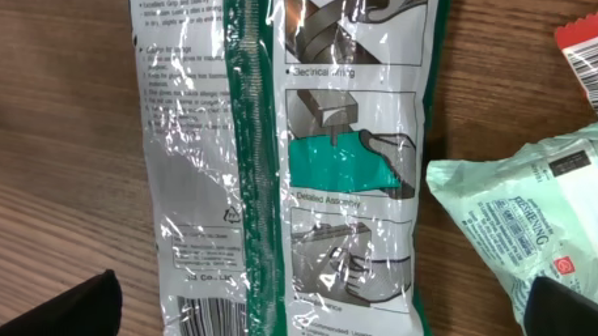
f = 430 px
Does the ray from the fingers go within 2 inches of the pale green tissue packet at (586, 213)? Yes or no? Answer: no
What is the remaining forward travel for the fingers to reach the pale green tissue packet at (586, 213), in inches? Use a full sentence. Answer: Ignoring sideways offset, the pale green tissue packet at (586, 213) is ahead of the fingertips along the gripper's axis by 1.4 inches.
